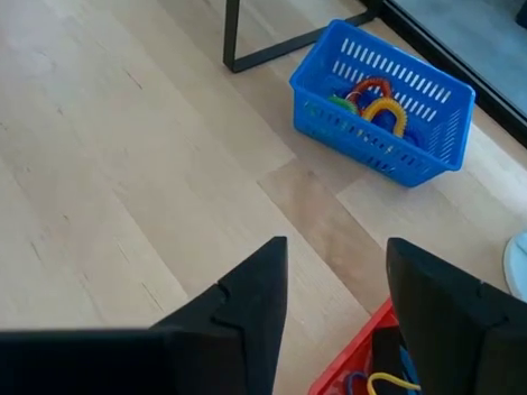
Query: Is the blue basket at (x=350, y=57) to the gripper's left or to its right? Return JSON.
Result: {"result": "right"}
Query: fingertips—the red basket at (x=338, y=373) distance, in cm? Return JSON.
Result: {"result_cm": 13}
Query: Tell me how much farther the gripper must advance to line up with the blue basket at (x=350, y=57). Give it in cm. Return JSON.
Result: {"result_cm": 29}
